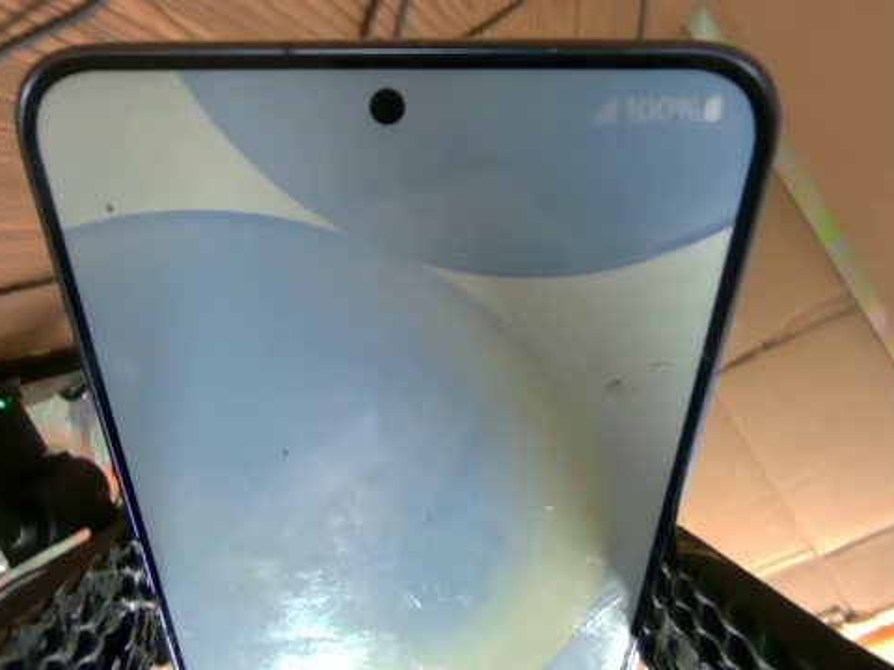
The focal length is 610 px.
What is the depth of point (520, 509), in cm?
8.0
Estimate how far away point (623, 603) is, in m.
0.09
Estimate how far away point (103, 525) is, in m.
0.52
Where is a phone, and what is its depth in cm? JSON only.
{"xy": [397, 242], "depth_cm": 6.3}
